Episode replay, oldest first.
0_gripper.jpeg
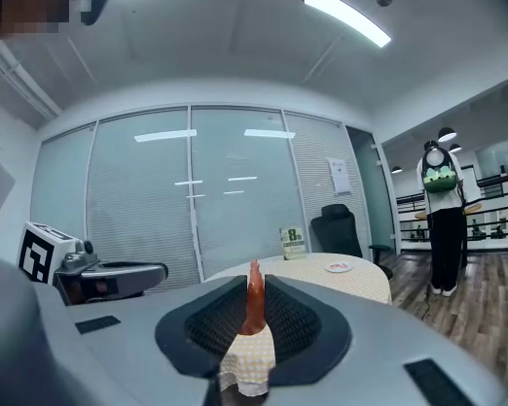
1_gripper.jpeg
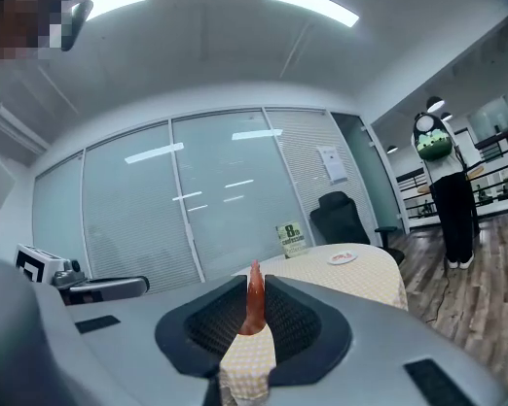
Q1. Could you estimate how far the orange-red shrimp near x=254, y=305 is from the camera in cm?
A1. 10 cm

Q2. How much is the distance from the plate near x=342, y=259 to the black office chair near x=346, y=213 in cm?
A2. 89 cm

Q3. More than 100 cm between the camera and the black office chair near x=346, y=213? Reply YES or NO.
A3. YES

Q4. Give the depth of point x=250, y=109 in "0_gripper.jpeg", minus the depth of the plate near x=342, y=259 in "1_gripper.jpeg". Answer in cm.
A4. 91 cm

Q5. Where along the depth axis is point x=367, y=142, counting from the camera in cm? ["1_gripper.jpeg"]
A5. 215 cm

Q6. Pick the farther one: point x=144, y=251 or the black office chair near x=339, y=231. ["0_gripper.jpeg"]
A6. the black office chair near x=339, y=231

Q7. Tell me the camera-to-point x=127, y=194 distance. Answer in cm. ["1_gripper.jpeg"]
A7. 111 cm

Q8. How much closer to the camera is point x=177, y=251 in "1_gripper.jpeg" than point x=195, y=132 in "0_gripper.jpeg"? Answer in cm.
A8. 21 cm

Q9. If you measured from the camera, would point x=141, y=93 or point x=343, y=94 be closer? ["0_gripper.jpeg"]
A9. point x=141, y=93

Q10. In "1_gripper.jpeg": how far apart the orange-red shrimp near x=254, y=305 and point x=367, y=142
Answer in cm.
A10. 312 cm

